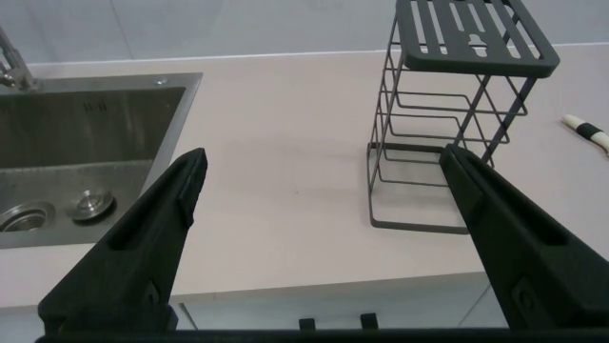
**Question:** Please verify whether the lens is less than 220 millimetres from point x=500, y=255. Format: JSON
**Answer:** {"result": true}

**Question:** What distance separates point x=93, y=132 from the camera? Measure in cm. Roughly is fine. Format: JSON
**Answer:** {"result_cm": 63}

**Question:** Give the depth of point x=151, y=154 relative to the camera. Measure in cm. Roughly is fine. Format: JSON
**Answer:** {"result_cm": 66}

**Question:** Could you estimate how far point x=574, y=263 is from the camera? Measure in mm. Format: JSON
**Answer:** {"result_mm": 72}

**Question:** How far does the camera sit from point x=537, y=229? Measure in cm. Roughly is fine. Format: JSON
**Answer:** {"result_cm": 8}

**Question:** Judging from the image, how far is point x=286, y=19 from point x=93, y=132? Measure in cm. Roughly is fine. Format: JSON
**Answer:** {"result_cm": 47}

